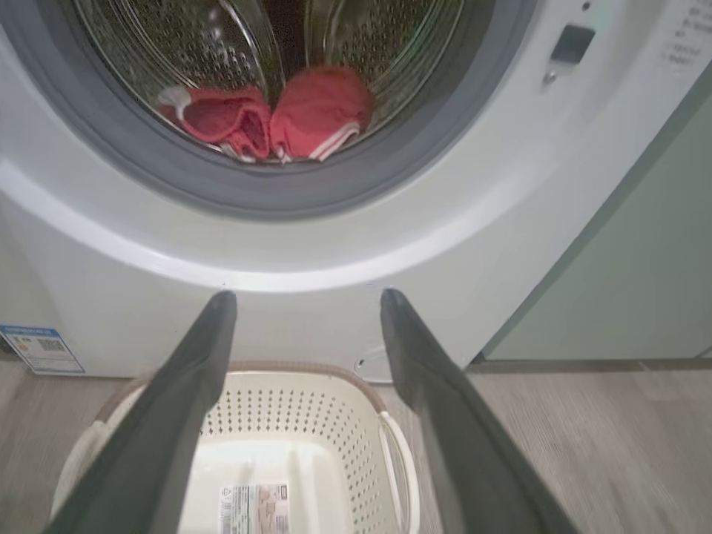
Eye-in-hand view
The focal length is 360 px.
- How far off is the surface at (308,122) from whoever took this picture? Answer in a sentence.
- It's about 0.377 meters away.
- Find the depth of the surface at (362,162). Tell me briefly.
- 0.337 meters from the camera.
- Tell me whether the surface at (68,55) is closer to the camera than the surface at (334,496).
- Yes.
